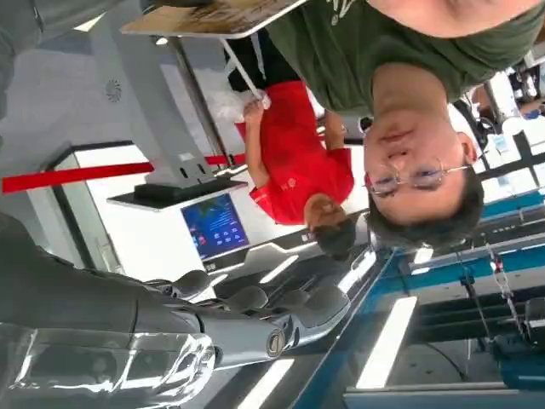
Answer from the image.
What is the depth value of the spot at pixel (74, 221)?

326 centimeters.

how far away is the spot at pixel (458, 372) from the camera in this shot

286 centimeters.

what's the real distance the spot at pixel (77, 256) to the spot at pixel (458, 372)

338 centimeters.

Does the spot at pixel (71, 91) lie farther from the camera than the spot at pixel (319, 392)?

No.

What's the depth to the spot at pixel (77, 256)?

336 centimeters.

Give me the range from the camera to the spot at pixel (110, 37).

135 centimeters.

What depth does the camera see the spot at pixel (38, 212) at?

350 centimeters.

Q: distance between the spot at pixel (74, 221) and the spot at pixel (319, 392)?

253 centimeters.

